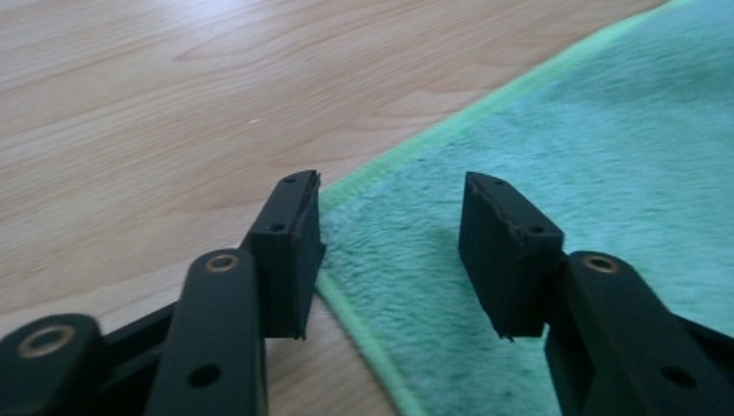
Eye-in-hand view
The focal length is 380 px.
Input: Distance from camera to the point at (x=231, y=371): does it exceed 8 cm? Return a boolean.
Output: false
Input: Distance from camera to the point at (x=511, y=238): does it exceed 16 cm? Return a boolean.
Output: false
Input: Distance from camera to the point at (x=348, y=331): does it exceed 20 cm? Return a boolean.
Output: false
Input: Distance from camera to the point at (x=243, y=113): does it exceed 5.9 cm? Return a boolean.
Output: true
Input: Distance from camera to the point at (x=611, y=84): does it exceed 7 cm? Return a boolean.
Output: true
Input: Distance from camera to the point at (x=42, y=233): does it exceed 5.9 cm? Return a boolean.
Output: true
